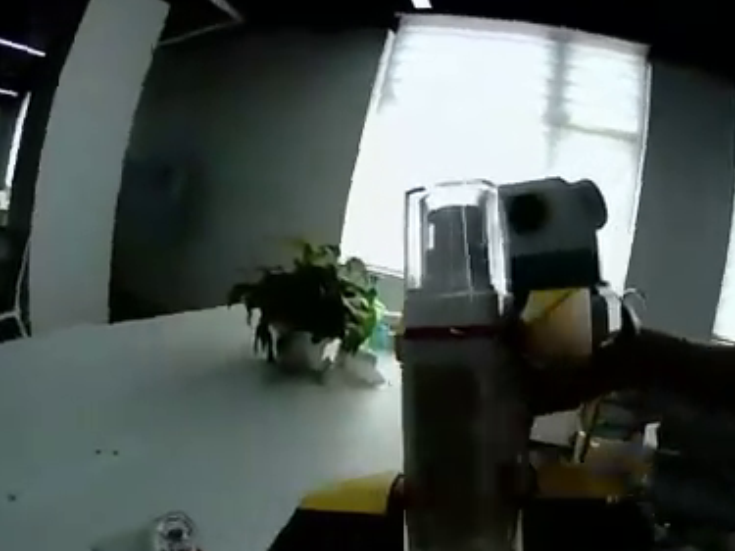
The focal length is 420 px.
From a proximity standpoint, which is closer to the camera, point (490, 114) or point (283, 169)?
point (490, 114)

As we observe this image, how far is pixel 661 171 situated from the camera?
1913mm

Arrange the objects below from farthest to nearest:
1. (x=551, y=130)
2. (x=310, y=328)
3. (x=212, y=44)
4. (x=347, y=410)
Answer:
(x=212, y=44)
(x=551, y=130)
(x=310, y=328)
(x=347, y=410)

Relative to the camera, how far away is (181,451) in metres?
0.614

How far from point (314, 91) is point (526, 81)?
145.9cm

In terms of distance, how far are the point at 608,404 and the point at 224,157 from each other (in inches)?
124.47

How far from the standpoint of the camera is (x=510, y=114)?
2300 millimetres

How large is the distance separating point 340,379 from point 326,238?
5.700 ft

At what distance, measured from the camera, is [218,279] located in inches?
120.48

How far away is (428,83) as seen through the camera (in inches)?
98.28

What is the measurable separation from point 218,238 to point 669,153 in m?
3.160

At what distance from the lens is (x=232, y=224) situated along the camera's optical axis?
2.995 m

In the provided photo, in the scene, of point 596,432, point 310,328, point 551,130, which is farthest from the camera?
point 551,130

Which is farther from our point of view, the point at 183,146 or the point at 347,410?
the point at 183,146

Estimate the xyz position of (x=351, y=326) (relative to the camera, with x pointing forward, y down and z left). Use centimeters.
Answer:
(107.7, 13.2, 4.2)

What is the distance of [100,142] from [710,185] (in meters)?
3.943

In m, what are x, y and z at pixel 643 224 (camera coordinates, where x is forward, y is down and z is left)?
(1.977, -0.301, -1.570)

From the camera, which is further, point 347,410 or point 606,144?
point 606,144

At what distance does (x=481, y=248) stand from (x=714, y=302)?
103.81 inches

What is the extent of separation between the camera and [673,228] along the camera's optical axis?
1902 mm

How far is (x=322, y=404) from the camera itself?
0.916m

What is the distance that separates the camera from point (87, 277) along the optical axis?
2459 mm

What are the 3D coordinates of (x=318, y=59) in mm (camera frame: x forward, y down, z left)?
(2732, -1561, 414)
